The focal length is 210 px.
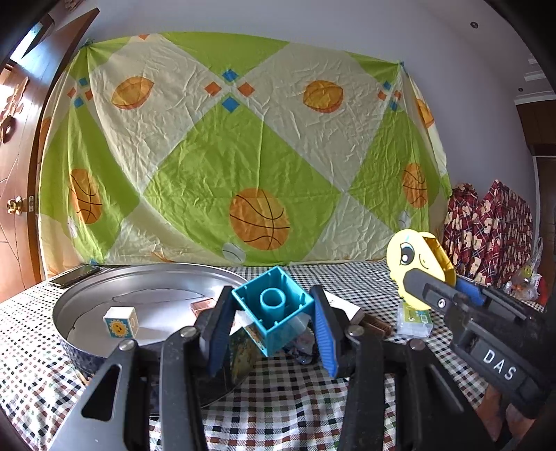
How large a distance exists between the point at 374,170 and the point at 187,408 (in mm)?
676

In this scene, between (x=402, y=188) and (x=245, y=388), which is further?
(x=402, y=188)

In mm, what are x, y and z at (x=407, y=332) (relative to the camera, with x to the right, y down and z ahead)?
(184, 128, 224)

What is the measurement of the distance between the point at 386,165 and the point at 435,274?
589 millimetres

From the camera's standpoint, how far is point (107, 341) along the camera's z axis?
18.2 cm

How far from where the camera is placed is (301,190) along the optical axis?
539 mm

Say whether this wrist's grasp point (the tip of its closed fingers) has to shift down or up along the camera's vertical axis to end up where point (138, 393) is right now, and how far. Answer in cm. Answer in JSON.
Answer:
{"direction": "down", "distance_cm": 1.8}

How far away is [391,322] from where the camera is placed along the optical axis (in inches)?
10.72

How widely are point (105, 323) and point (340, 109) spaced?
721 millimetres

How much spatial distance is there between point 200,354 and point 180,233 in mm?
496

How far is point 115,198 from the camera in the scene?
17.76 inches

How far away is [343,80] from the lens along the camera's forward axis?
1.688 feet

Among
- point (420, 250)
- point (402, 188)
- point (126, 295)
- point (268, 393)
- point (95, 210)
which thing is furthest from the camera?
point (402, 188)

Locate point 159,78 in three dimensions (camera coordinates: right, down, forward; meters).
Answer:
(-0.316, -0.448, 0.407)

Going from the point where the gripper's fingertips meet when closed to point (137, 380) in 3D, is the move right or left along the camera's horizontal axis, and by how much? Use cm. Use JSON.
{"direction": "left", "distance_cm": 4.7}

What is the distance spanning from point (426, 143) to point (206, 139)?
781mm

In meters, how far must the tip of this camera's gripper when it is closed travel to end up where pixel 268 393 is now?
0.113

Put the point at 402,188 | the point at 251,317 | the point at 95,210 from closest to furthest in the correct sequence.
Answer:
the point at 251,317 → the point at 95,210 → the point at 402,188

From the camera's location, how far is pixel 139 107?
16.24 inches

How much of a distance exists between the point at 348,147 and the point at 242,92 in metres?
0.335

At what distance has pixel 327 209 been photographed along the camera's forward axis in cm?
56.1

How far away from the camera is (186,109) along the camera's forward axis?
0.445m

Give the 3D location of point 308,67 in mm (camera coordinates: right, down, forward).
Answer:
(113, -521, 488)

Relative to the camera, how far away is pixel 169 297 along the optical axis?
327mm

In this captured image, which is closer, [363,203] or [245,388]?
[245,388]

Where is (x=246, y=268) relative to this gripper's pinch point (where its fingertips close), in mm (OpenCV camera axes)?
(-66, 47, 419)

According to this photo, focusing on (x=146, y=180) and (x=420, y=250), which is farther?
(x=146, y=180)
